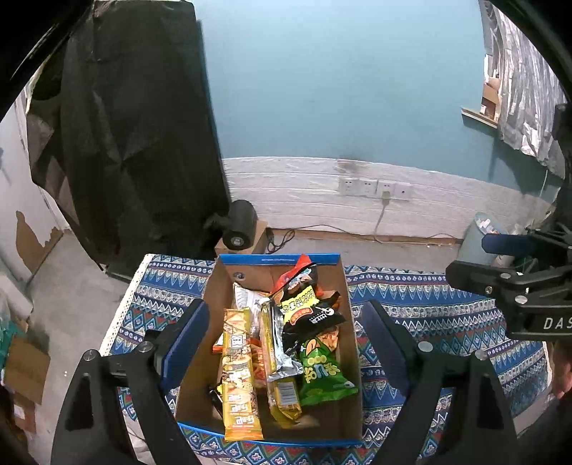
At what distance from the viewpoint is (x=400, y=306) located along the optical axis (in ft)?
1.31

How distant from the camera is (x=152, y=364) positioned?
0.06 m

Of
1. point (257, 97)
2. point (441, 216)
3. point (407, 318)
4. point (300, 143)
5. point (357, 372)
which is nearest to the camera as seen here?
point (357, 372)

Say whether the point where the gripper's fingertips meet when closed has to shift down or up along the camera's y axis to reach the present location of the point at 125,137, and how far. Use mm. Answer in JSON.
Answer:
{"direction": "up", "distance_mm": 289}

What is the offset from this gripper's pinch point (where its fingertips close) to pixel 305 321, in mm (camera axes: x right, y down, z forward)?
(25, 61, 119)

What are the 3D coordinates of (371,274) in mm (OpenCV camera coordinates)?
(189, 71, 446)

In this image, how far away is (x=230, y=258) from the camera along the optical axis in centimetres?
40.4

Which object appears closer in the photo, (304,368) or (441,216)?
(304,368)

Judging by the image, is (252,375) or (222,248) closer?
(252,375)

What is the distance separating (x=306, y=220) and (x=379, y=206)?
14.26 inches

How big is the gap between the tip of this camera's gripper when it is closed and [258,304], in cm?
27.5

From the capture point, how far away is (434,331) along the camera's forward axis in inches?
13.93

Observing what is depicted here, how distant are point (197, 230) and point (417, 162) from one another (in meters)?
0.94

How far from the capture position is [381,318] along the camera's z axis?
0.09 meters

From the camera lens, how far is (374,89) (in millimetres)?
604

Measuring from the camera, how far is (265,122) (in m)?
0.77

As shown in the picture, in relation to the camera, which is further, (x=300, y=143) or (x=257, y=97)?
(x=300, y=143)

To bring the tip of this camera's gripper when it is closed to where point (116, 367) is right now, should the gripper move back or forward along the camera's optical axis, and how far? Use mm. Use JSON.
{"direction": "back", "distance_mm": 77}

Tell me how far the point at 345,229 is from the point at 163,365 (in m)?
1.07

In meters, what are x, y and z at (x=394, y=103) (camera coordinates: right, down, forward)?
(0.407, -0.511, 0.621)

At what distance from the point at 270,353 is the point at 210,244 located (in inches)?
27.96

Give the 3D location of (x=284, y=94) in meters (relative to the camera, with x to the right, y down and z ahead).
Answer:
(0.000, -0.538, 0.678)

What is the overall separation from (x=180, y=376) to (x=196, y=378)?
0.25m

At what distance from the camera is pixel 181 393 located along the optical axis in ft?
0.69

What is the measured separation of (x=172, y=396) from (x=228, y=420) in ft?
0.61

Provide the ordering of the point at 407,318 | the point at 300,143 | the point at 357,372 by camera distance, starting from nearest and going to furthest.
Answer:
1. the point at 357,372
2. the point at 407,318
3. the point at 300,143

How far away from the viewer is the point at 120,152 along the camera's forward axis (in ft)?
1.27
